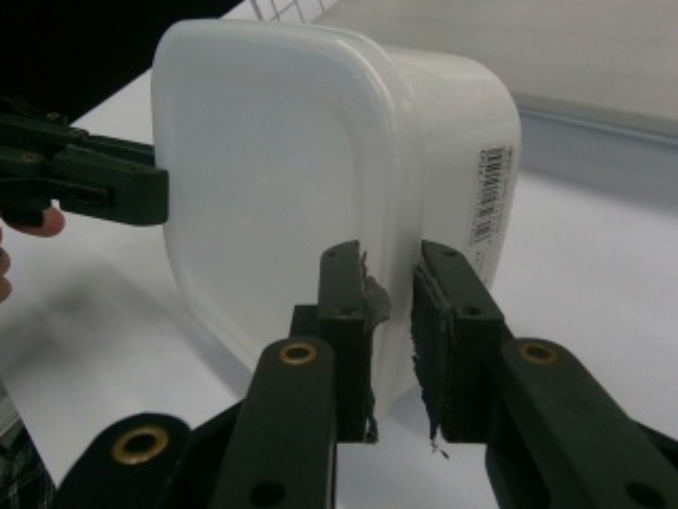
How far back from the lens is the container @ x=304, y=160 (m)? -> About 0.138 m.
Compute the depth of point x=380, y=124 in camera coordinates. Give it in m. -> 0.097 m.
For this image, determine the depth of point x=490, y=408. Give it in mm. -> Point x=490, y=408 sits about 75 mm away.
